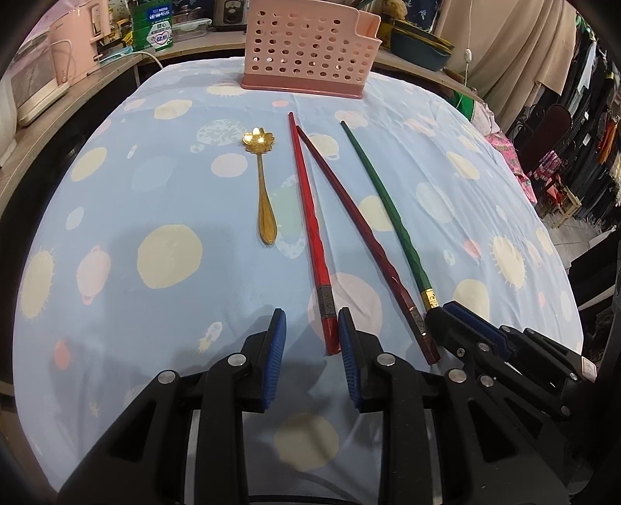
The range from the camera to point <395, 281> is 0.148 m.
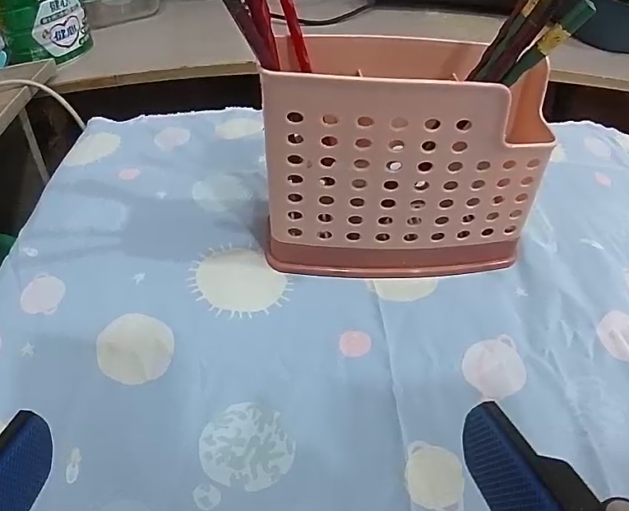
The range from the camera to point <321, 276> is 0.340 m.
